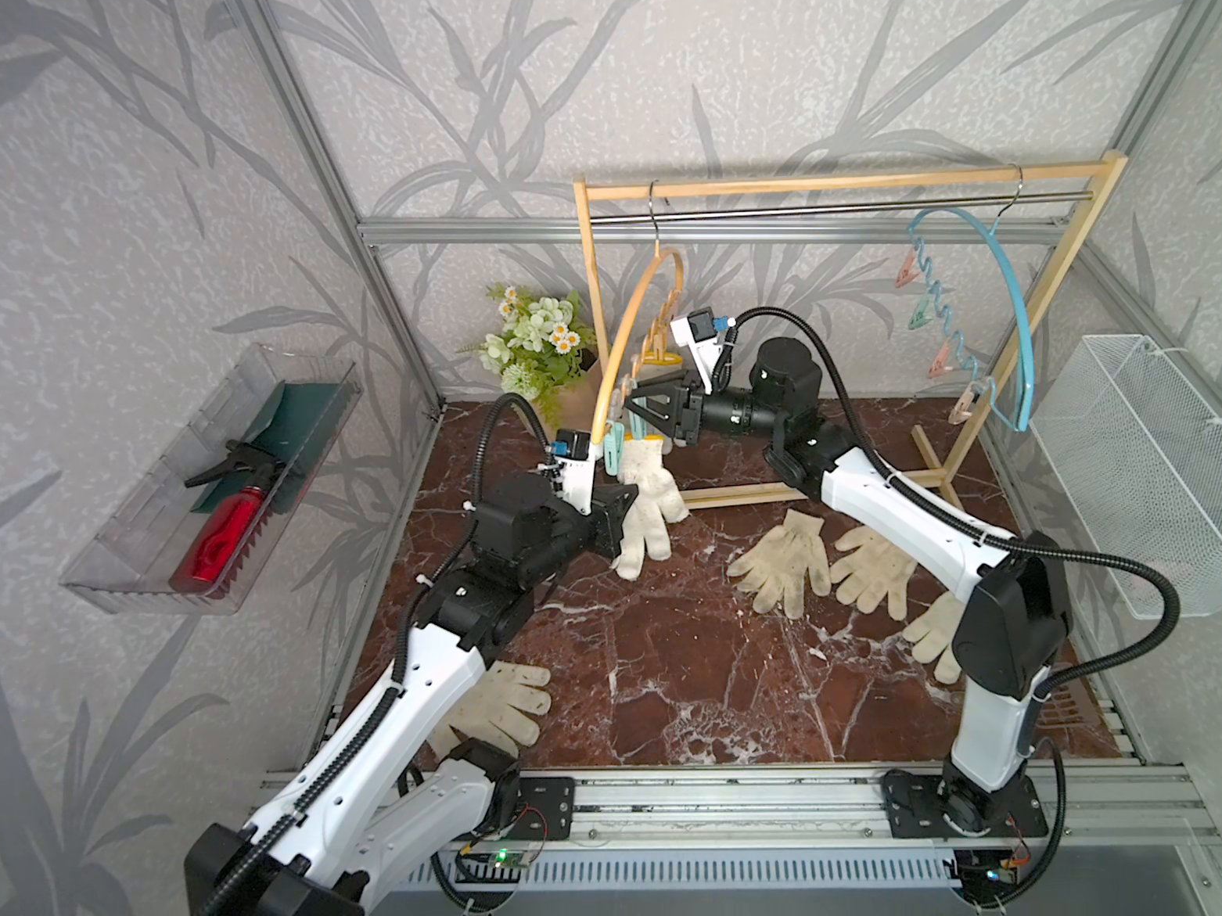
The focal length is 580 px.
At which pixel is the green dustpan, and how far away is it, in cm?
(294, 418), 76.6 cm
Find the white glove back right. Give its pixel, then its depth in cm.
(775, 568), 97.1 cm
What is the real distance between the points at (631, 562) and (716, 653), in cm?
23.3
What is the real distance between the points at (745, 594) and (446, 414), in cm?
73.5
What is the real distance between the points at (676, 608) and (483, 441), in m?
0.519
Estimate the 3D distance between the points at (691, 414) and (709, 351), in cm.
7.6
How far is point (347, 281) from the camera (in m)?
0.974
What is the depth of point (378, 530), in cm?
107.2
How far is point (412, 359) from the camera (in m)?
1.139
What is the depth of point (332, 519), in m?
0.929
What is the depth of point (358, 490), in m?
1.002
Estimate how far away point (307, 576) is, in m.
0.868
